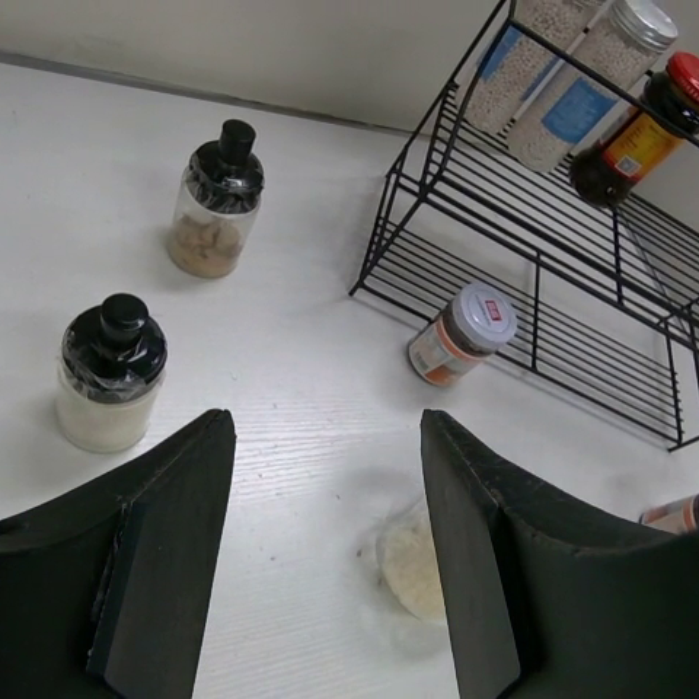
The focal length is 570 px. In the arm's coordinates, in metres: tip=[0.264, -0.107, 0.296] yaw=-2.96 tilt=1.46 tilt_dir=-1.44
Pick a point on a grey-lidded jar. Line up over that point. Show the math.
Grey-lidded jar: at (223, 175)
Going straight down, the gripper lands at: (167, 595)
Offset right in the image ≈ -0.021 m, after correcting for the viewing angle (in raw pixels, the point is right of the landing spot)
Offset up in the image ≈ 0.270 m
Image right, in the arm's axes = (cos(yaw), sin(yaw)) = (cos(-2.96), sin(-2.96)) = (-0.984, -0.181)
Image up, in the arm's axes = (-sin(yaw), cos(yaw)) = (0.181, -0.984)
Move = offset right × image right + offset up × image up = -0.021 × (-0.984, -0.181) + 0.270 × (0.181, -0.984) = (0.070, -0.262) m
Goal = tip + move = (0.264, -0.107) + (0.070, -0.262) = (0.334, -0.369) m
Length of the move = √(0.070² + (-0.262)²) = 0.271 m
Lined up to begin with (within 0.02 m)? 0.271 ≥ 0.02, so no
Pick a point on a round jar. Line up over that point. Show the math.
Round jar: at (476, 324)
Going straight down, the gripper lands at: (167, 595)
Offset right in the image ≈ 0.208 m
Offset up in the image ≈ 0.216 m
Image right, in the arm's axes = (cos(yaw), sin(yaw)) = (cos(-2.96), sin(-2.96)) = (-0.984, -0.181)
Image up, in the arm's axes = (-sin(yaw), cos(yaw)) = (0.181, -0.984)
Move = offset right × image right + offset up × image up = 0.208 × (-0.984, -0.181) + 0.216 × (0.181, -0.984) = (-0.166, -0.250) m
Goal = tip + move = (0.264, -0.107) + (-0.166, -0.250) = (0.098, -0.357) m
Length of the move = √((-0.166)² + (-0.250)²) = 0.300 m
Lined up to begin with (within 0.02 m)? 0.300 ≥ 0.02, so no
